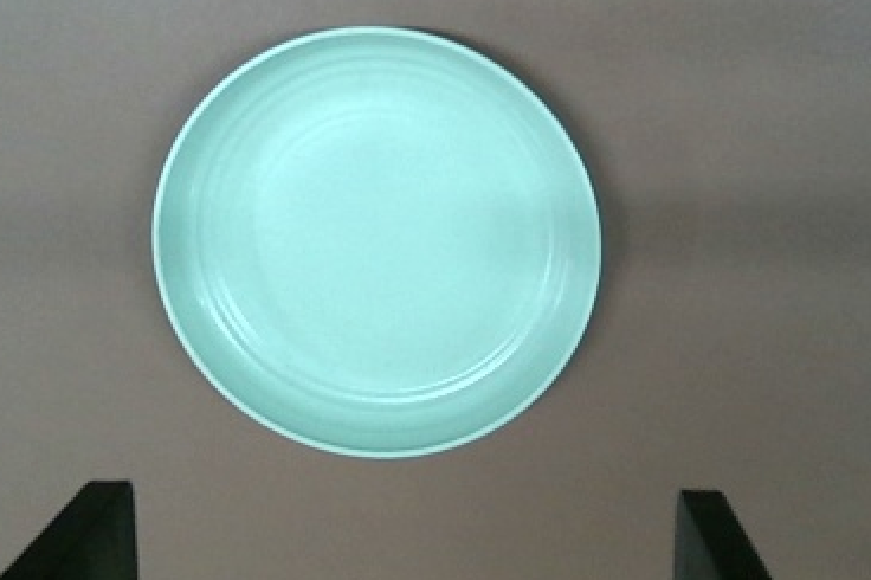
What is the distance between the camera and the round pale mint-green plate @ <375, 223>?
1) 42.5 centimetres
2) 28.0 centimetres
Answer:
1)
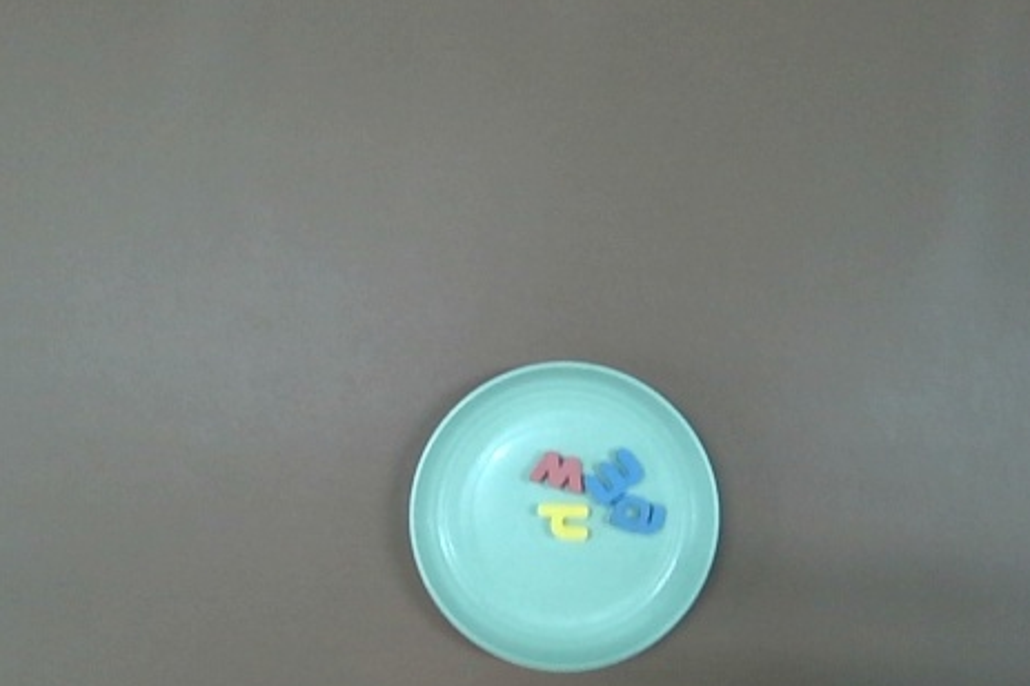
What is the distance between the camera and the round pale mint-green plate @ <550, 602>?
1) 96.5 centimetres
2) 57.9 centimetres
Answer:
2)
